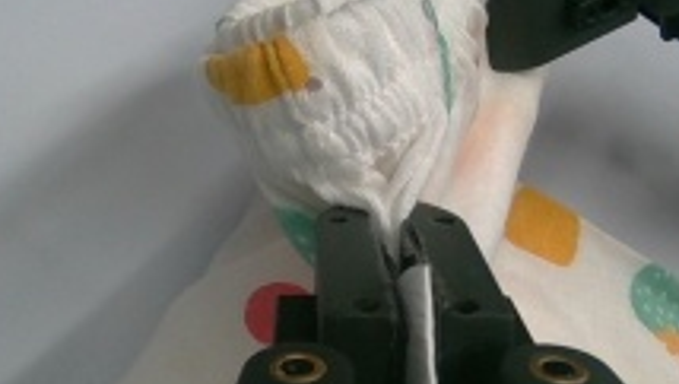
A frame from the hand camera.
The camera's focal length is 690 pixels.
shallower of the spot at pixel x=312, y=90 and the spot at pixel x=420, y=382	The spot at pixel x=420, y=382.
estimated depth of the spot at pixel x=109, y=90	188 millimeters.
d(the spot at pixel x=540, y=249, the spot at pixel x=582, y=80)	123 millimeters.
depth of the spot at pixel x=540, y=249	217 millimeters.
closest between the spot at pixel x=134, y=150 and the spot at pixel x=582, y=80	The spot at pixel x=134, y=150.
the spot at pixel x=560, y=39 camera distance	177 millimeters.
